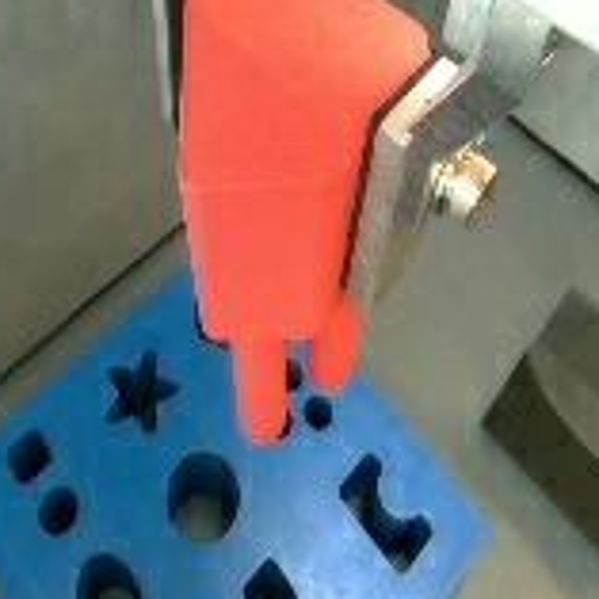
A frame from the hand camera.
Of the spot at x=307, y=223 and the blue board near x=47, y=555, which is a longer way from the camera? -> The blue board near x=47, y=555.
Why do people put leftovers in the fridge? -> The cold slows the growth of bacteria, so the food keeps longer.
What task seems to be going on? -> Fitting a two-pronged piece into matching holes
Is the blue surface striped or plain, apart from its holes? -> Plain
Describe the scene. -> A red-orange piece with two rounded prongs is held between metal gripper parts. Below it is a blue board with holes of various shapes, including a star and circles. The surroundings are mostly grey, with a dark grey block at the right.
